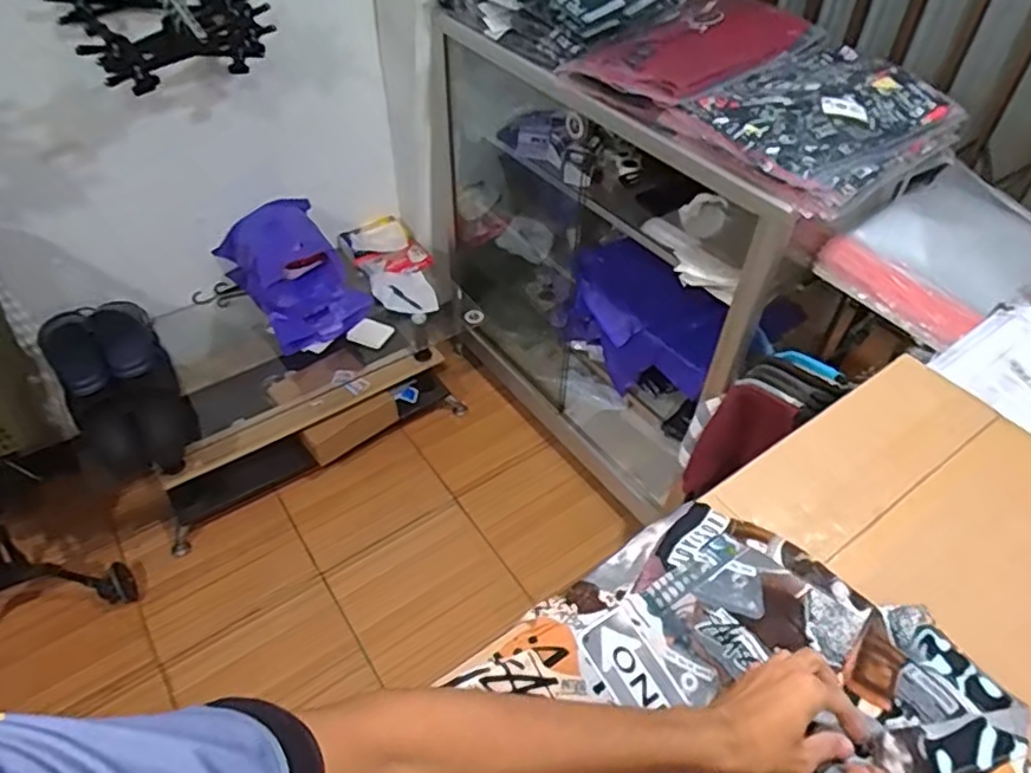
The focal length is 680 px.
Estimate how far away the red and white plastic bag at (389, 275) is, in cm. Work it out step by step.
Edges: (364, 224), (424, 319)
Physical size ≈ 30.8 cm
Apparent size = √((424 - 364)² + (319 - 224)²) = 112 px
Distance = focal length × physical size / apparent size = 680 × 30.8 / 112 = 187.0 cm
